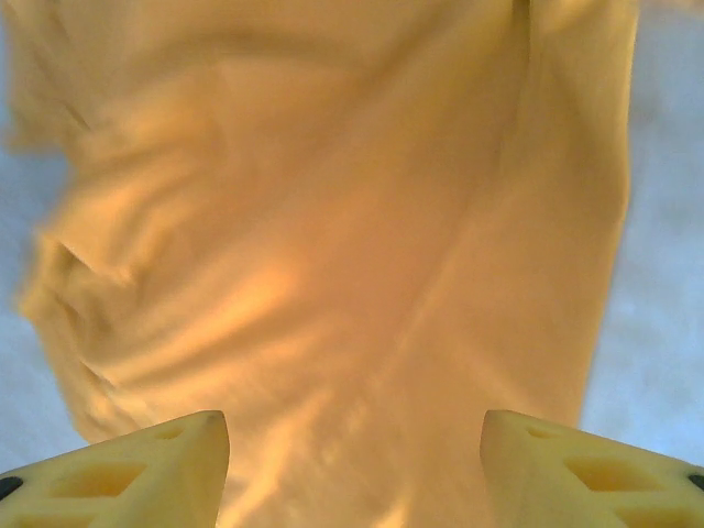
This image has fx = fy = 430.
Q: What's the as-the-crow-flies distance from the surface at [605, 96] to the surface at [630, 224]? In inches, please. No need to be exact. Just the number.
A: 2
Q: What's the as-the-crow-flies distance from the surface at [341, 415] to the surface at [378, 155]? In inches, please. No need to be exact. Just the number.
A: 6
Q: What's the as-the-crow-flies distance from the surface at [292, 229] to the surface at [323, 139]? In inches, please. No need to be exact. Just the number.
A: 2
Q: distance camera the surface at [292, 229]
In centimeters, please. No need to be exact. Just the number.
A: 27
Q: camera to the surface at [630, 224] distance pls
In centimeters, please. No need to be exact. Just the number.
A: 19
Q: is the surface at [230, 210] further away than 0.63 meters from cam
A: no
